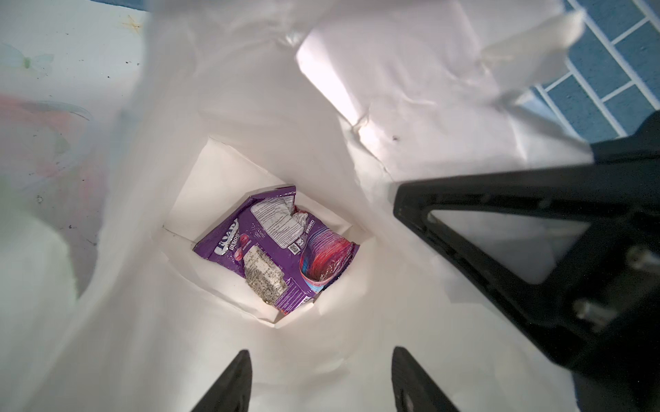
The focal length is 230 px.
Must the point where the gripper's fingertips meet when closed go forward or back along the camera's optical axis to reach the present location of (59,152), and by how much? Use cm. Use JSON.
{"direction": "forward", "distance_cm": 14.4}

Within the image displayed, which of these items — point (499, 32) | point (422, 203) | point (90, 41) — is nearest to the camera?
point (499, 32)

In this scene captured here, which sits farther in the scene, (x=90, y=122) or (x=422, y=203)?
(x=90, y=122)

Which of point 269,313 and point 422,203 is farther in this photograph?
point 269,313

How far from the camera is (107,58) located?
0.303 m

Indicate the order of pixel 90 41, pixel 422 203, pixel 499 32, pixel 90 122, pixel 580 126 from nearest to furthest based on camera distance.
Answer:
pixel 499 32 → pixel 422 203 → pixel 90 122 → pixel 90 41 → pixel 580 126

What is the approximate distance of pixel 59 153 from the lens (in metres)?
0.239

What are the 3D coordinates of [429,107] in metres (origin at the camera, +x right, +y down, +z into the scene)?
(0.036, -0.036, 0.078)

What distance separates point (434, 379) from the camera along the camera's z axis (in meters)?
0.179

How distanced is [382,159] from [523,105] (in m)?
0.045

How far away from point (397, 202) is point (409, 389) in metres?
0.063

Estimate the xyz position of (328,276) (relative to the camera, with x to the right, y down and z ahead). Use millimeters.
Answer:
(6, 61, 270)

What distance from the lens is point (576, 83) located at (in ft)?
1.283

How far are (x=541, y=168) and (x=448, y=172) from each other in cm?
2.5

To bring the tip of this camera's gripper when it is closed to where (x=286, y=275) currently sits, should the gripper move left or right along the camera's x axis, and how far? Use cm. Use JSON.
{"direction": "left", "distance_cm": 4.1}

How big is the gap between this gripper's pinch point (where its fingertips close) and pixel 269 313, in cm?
20.9

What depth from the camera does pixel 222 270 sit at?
10.89 inches

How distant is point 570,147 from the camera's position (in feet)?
0.216

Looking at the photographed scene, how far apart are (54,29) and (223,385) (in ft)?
1.484

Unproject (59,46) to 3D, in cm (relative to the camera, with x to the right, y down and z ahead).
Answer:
(-31.6, -19.8, 27.9)

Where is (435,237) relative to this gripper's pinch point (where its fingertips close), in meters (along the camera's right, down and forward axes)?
(0.048, -0.044, 0.004)

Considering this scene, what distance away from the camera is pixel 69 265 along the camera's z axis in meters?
0.212

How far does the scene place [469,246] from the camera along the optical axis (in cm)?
9.2

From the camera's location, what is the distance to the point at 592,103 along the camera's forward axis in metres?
0.385

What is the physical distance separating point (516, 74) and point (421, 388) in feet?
0.293

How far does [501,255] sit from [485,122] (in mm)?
47

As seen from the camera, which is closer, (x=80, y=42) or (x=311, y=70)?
(x=311, y=70)
